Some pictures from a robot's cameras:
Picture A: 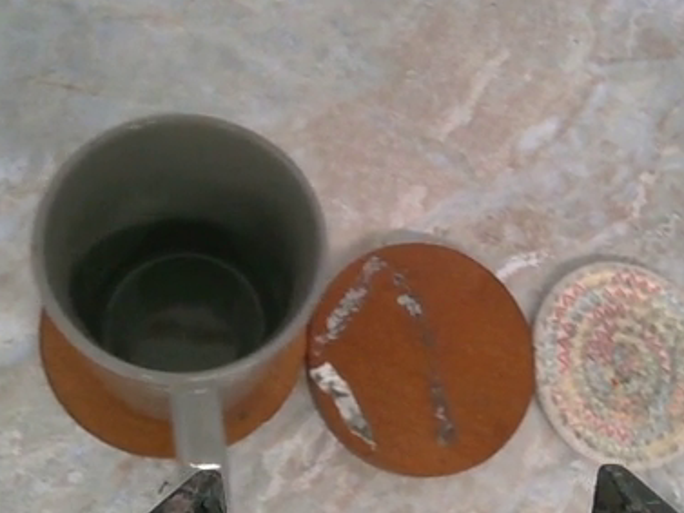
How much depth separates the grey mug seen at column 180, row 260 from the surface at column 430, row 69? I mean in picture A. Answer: 8.2 centimetres
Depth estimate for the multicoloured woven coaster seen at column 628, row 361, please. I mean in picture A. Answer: 35.1 centimetres
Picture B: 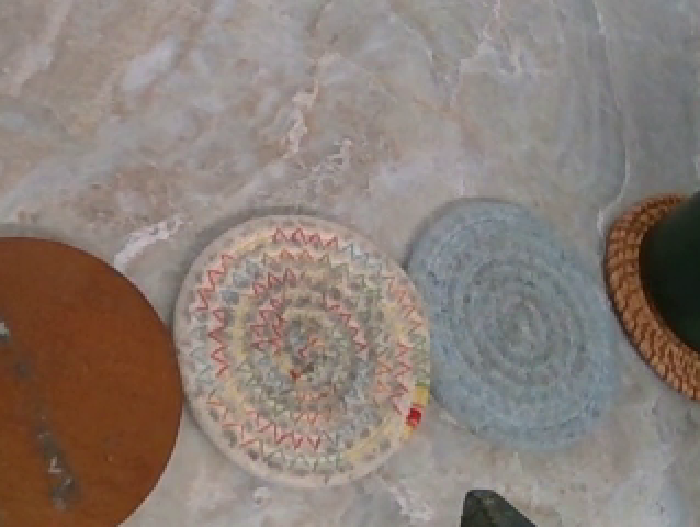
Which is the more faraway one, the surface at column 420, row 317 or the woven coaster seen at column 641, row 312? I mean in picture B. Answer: the woven coaster seen at column 641, row 312
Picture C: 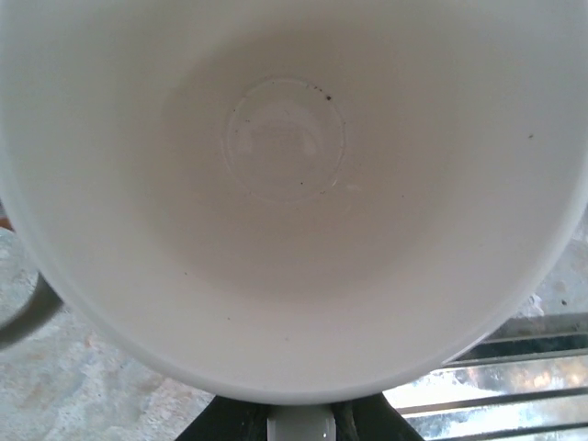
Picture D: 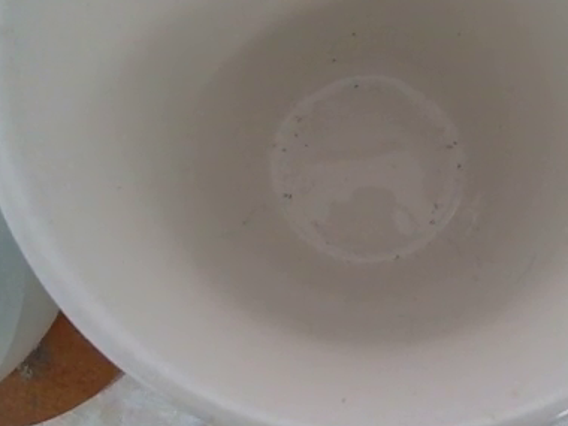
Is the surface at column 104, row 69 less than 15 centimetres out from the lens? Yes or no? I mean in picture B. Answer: no
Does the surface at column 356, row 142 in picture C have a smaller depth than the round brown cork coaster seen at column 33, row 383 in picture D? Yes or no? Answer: yes
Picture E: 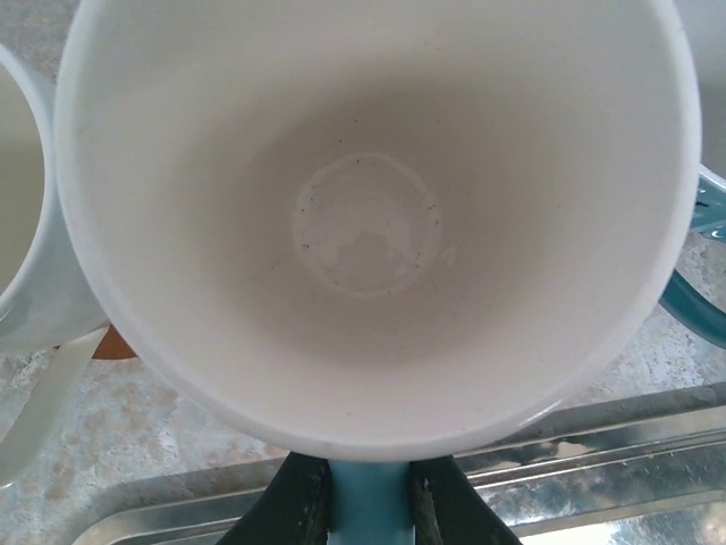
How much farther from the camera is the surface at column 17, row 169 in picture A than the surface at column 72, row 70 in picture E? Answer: 26.9 centimetres
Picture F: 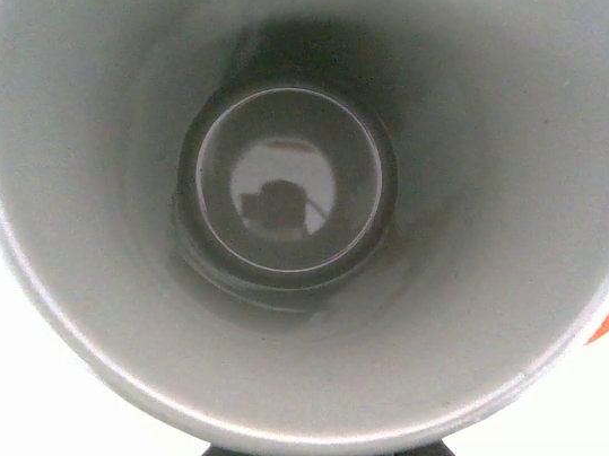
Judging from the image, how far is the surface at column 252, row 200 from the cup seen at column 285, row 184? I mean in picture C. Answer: 1.6 centimetres
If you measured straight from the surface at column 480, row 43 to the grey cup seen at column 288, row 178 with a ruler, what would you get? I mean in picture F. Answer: 8.6 centimetres
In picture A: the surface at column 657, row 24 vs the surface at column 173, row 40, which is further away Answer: the surface at column 657, row 24
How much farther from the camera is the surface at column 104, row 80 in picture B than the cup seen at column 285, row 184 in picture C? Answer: 19.2 centimetres
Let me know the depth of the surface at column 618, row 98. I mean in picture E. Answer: 6.8 centimetres
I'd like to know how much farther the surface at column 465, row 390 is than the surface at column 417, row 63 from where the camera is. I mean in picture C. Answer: 11.1 centimetres
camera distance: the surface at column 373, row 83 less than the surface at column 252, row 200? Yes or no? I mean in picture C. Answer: yes
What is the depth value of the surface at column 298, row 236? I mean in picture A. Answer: 23.3 centimetres
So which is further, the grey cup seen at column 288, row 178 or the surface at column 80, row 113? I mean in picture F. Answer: the grey cup seen at column 288, row 178
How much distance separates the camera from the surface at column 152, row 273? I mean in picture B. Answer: 32.1 centimetres
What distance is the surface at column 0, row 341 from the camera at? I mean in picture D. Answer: 12.5 centimetres
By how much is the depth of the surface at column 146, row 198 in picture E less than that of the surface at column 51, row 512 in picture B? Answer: 19.3 centimetres
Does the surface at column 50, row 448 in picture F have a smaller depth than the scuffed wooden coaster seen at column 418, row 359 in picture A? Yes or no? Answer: yes
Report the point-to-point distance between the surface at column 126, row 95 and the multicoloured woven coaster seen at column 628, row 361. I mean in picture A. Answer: 28.2 centimetres
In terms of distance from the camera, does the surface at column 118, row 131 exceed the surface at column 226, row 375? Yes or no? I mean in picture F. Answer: yes
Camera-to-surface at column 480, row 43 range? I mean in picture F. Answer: 8.3 centimetres
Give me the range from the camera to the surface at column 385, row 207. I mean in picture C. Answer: 11.1 centimetres
